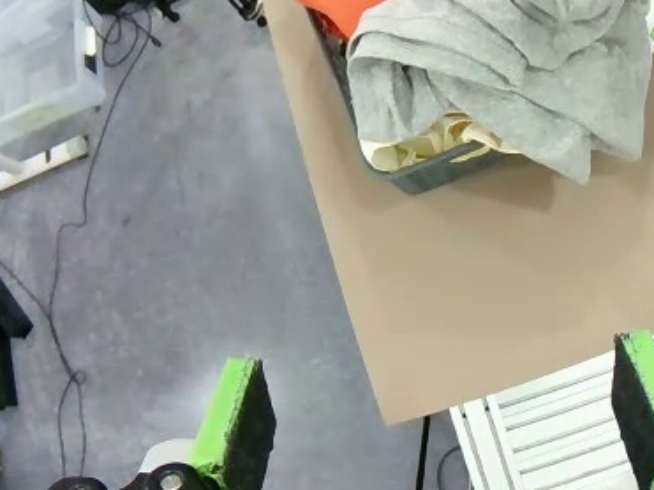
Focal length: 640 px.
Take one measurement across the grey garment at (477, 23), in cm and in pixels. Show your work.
True size: about 23.7 cm
Edge pixels: (381, 4), (649, 57)
Apparent size = sqrt((649 - 381)^2 + (57 - 4)^2) = 273 px
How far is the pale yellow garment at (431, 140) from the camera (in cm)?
53.9
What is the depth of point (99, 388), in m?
1.57
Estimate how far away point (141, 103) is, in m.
1.76
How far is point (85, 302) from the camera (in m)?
1.64
